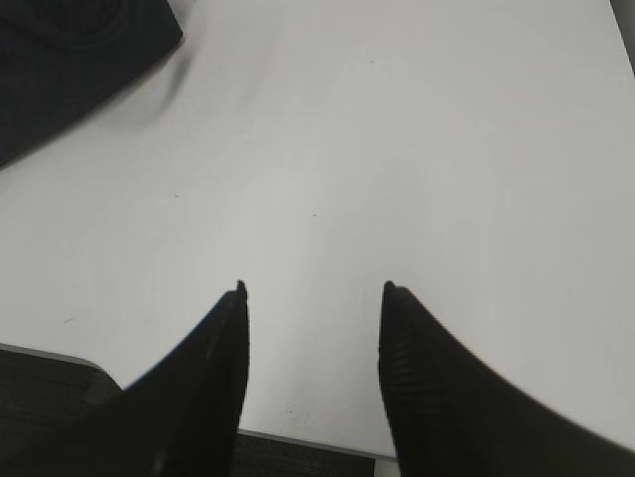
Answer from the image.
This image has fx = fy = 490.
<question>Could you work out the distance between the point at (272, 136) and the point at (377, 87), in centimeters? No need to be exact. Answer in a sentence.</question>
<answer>The Euclidean distance from the point at (272, 136) to the point at (377, 87) measures 13 cm.</answer>
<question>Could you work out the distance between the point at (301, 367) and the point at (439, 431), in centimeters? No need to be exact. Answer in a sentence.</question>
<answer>The Euclidean distance from the point at (301, 367) to the point at (439, 431) measures 27 cm.</answer>
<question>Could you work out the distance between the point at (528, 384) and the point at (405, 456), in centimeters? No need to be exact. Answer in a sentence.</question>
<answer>The Euclidean distance from the point at (528, 384) to the point at (405, 456) measures 28 cm.</answer>
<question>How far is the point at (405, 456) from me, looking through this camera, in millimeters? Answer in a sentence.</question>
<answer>The point at (405, 456) has a depth from the camera of 100 mm.</answer>
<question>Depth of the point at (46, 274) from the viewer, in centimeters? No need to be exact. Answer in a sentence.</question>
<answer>The point at (46, 274) lies at roughly 36 cm from the camera.</answer>
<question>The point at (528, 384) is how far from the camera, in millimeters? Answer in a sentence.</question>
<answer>Along the camera's viewing axis, the point at (528, 384) is 339 mm out.</answer>
